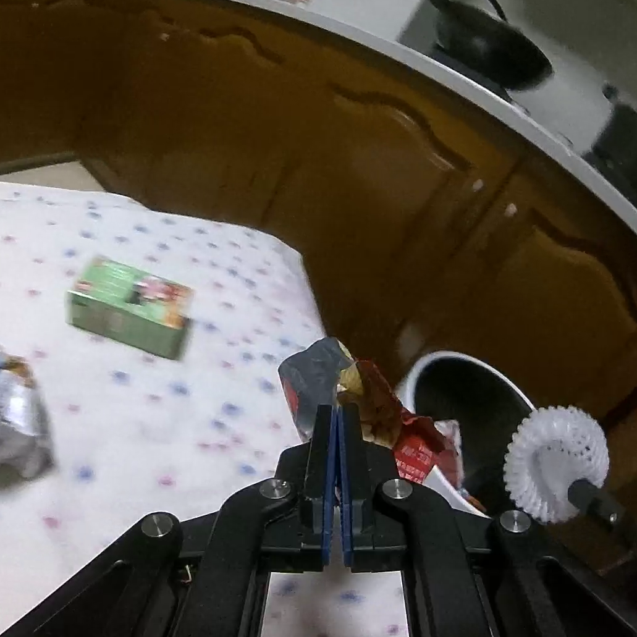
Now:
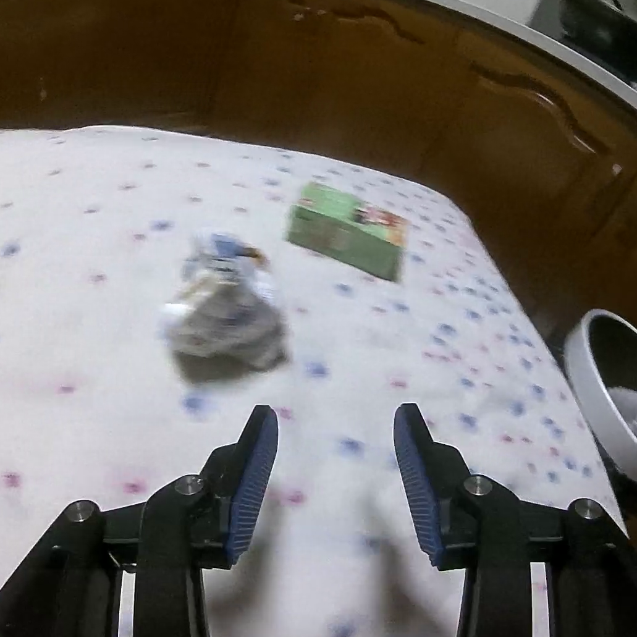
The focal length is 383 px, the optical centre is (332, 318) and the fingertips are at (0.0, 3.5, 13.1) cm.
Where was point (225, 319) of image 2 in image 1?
out of view
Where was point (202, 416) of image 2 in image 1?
out of view
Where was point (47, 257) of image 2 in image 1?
out of view
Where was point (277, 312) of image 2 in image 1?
[25, 431]
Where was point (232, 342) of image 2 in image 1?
out of view
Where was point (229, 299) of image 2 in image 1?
out of view
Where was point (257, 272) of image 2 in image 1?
[15, 386]
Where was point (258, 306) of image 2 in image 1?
[3, 431]
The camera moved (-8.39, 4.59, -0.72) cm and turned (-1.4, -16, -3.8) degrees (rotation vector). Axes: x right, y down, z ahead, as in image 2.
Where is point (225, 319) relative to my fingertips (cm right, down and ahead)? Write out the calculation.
In image 1: out of view, so can't triangulate
Estimated depth ≈ 16.3 cm
Right of the camera ≈ -4.7 cm
Down from the camera ≈ 0.0 cm
Offset = (right, down, depth) - fingertips = (-4.7, 0.0, 16.3) - (0.0, 3.5, 13.1) = (-4.7, -3.5, 3.2) cm
If I closed now, would that point be between the fingertips? no
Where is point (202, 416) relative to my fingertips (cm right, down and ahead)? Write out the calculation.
In image 1: out of view, so can't triangulate
Estimated depth ≈ 16.7 cm
Right of the camera ≈ -6.0 cm
Down from the camera ≈ 4.6 cm
Offset = (right, down, depth) - fingertips = (-6.0, 4.6, 16.7) - (0.0, 3.5, 13.1) = (-6.0, 1.1, 3.6) cm
If I closed now, would that point be between the fingertips? no
